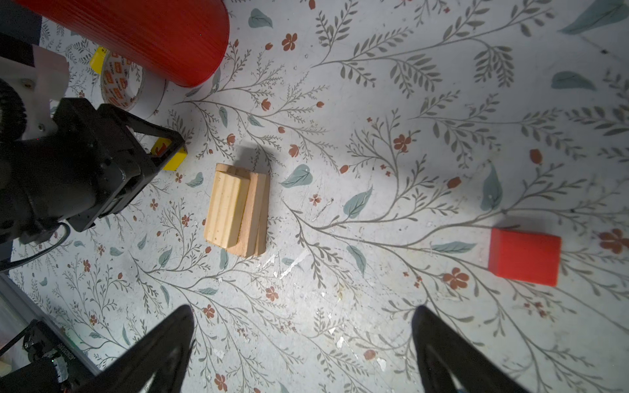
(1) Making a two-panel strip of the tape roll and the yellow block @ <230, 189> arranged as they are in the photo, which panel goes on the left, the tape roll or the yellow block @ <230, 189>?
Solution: The tape roll.
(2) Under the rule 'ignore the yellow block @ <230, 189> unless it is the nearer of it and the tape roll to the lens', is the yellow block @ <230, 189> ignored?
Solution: No.
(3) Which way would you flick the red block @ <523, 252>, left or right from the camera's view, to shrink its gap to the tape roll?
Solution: Left.
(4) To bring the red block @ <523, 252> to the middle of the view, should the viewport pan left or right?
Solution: Right.
